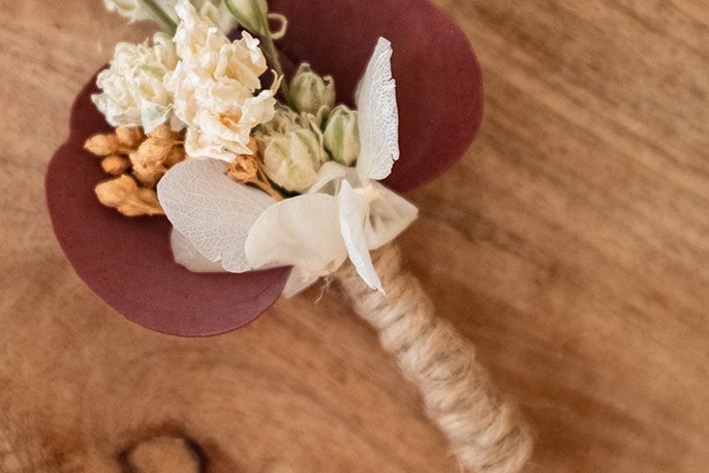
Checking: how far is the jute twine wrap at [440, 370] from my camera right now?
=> approx. 21.3 cm
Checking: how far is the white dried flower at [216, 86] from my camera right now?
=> approx. 18.0 cm
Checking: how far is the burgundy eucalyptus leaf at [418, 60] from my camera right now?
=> approx. 20.6 cm
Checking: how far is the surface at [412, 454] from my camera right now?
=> approx. 22.7 cm
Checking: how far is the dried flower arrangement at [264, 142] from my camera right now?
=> approx. 19.5 cm
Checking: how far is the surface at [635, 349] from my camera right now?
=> approx. 23.0 cm
